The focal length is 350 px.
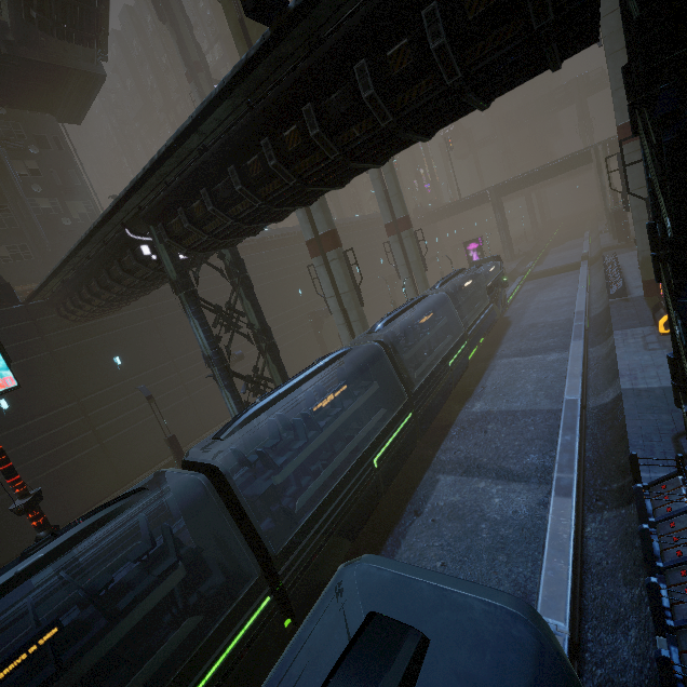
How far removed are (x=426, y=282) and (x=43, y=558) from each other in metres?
27.3

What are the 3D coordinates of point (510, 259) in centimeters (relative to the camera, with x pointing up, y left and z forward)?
(1356, -2706, 5603)

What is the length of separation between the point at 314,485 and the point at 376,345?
6108 mm

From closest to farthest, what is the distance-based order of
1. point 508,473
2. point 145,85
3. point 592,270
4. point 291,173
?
point 291,173 → point 508,473 → point 592,270 → point 145,85

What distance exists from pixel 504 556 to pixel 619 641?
3008mm

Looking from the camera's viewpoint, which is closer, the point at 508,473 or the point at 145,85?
the point at 508,473

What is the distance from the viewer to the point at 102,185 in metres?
75.3

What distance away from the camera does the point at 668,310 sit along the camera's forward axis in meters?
7.47

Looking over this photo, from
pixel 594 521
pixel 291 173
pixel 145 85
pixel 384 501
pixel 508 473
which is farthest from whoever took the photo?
pixel 145 85

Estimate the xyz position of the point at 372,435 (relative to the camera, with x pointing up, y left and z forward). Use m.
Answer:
(-3.50, -1.09, 13.10)

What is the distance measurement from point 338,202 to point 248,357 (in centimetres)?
3154

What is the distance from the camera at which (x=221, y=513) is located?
7.70m

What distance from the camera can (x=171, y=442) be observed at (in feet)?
63.1

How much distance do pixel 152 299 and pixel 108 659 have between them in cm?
2102

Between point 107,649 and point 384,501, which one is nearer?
point 107,649

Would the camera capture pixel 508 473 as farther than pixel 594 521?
Yes

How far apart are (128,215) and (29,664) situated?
469 inches

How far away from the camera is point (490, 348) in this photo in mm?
25515

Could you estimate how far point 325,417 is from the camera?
41.9ft

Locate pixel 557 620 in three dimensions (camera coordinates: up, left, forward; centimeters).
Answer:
(-580, -449, 723)

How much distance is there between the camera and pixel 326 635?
9351 mm

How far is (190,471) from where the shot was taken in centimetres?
811

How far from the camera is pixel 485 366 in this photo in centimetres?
2270
